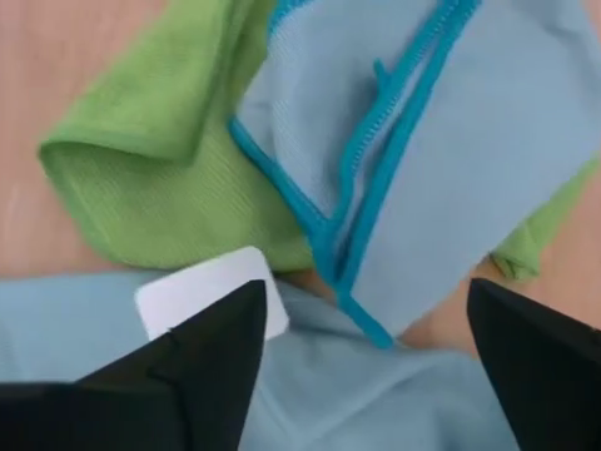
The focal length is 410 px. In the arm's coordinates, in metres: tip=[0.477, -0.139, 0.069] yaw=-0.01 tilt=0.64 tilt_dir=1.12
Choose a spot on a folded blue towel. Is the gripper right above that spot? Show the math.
Folded blue towel: pixel (478, 138)
Spot straight below the gripper: (346, 303)
Gap right in the picture ≈ 0.060 m
Gap up in the picture ≈ 0.068 m
Picture right, in the arm's axes = (cos(yaw), sin(yaw)) = (cos(-0.01), sin(-0.01)) = (1.000, -0.010)
Picture up, in the arm's axes = (-sin(yaw), cos(yaw)) = (0.010, 1.000)
Move = gap right × picture right + gap up × picture up = 0.060 × (1.000, -0.010) + 0.068 × (0.010, 1.000) = (0.061, 0.067) m
Target = tip + move = (0.477, -0.139) + (0.061, 0.067) = (0.538, -0.072) m
Distance to move = √(0.061² + 0.067²) = 0.091 m
Lined up (within 0.02 m)? 0.091 ≥ 0.02, so no
